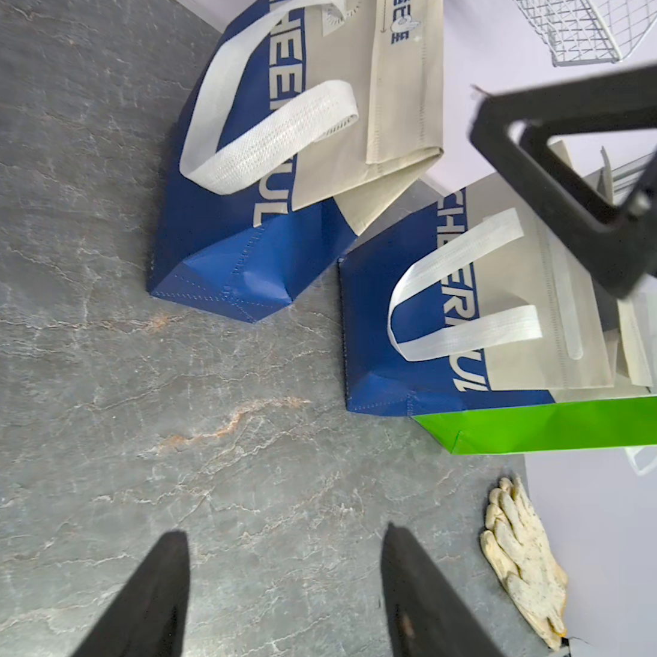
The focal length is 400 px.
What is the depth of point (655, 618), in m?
0.595
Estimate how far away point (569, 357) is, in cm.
31.1
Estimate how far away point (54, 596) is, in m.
0.280
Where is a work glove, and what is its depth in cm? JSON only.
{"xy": [524, 568], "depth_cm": 60.9}
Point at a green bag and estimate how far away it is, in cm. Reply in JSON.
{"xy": [569, 419], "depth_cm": 43.1}
